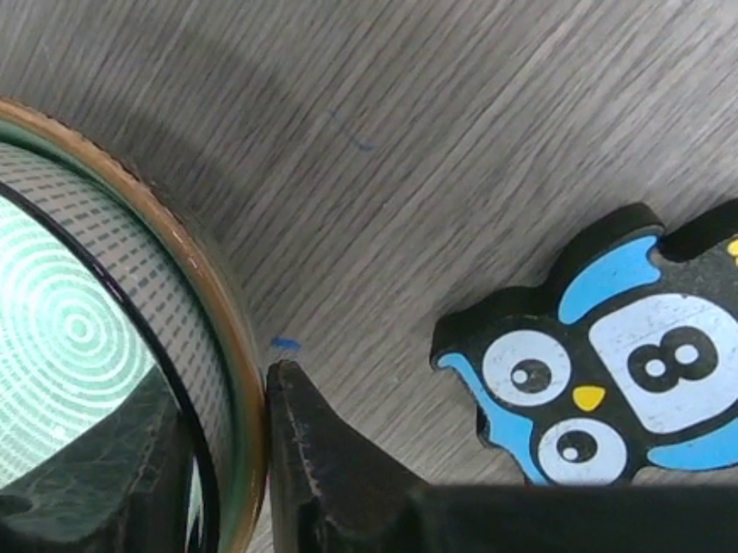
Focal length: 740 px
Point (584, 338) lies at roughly 15.7 cm from the camera.
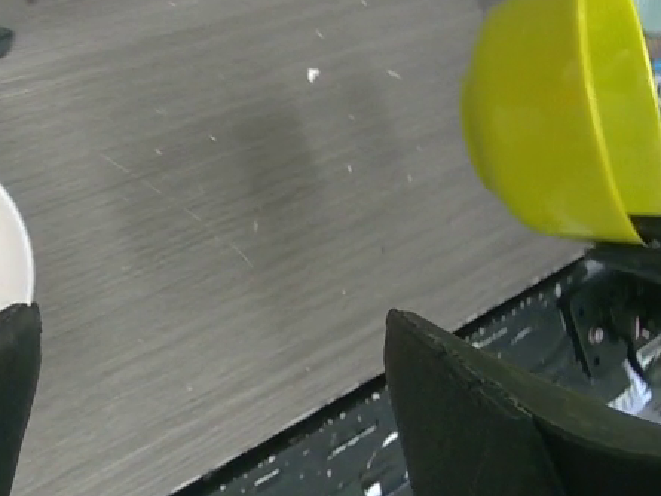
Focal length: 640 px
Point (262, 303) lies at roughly 37.2 cm from the camera.
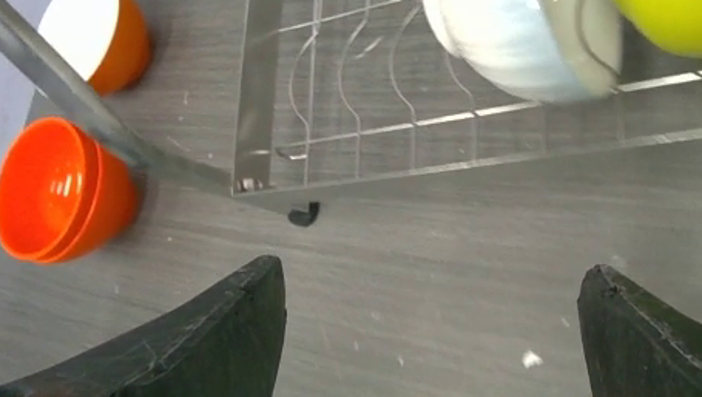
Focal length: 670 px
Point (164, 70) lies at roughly 60.5 cm from the camera.
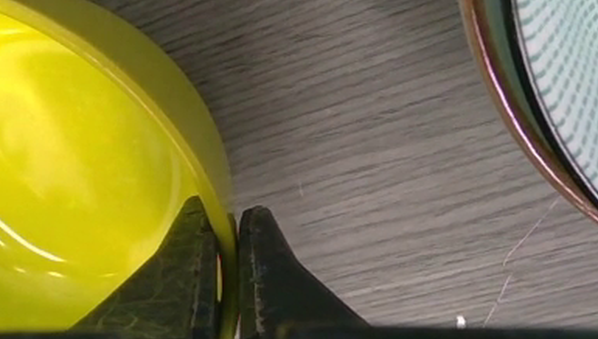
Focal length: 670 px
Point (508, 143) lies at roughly 16.7 cm from the camera.
